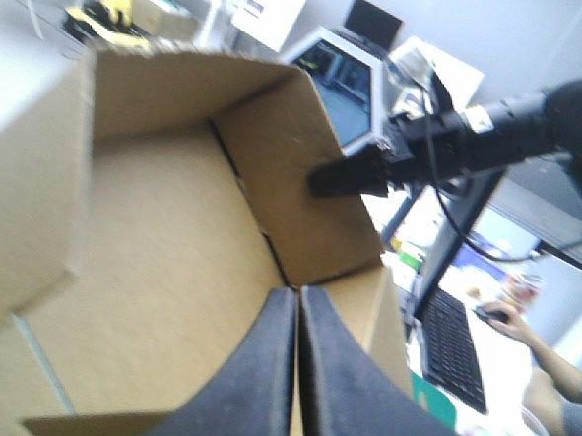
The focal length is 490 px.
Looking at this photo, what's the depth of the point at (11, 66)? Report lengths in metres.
3.11
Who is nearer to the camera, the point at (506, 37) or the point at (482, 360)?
point at (482, 360)
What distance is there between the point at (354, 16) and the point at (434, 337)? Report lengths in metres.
4.11
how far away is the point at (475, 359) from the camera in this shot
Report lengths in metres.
1.23
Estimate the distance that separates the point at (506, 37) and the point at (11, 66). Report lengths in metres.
3.74
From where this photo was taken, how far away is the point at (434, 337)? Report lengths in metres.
1.23
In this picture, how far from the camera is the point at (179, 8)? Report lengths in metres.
4.97
